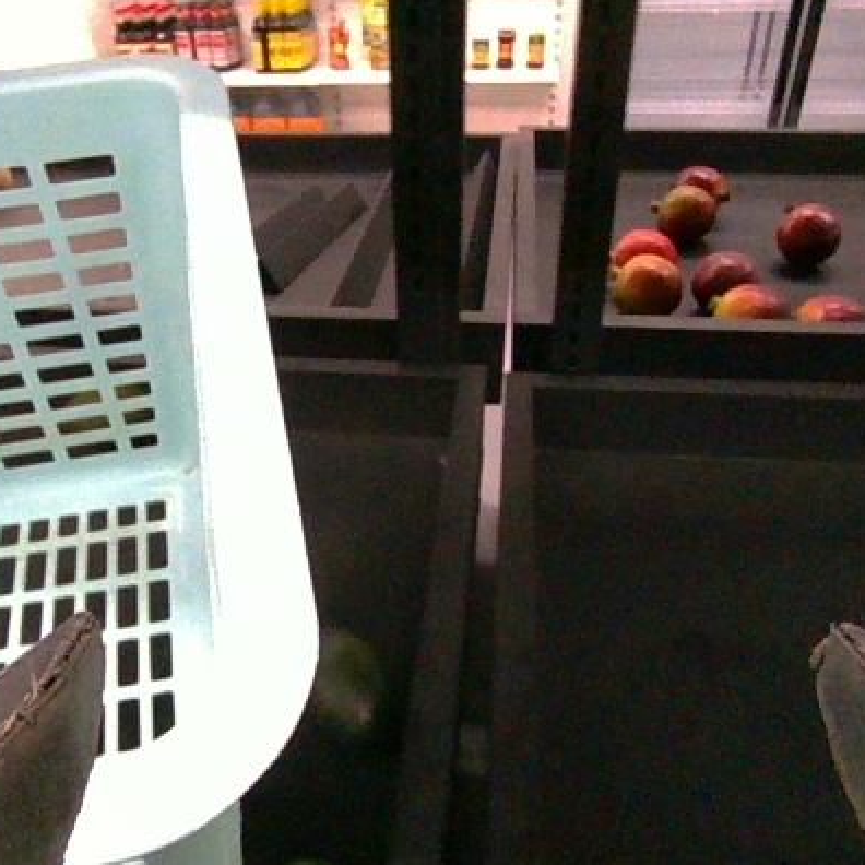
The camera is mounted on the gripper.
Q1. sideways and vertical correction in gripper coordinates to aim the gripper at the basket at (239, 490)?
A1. Left 4.0 cm, down 2.9 cm

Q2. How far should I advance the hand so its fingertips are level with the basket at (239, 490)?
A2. ~8.1 cm

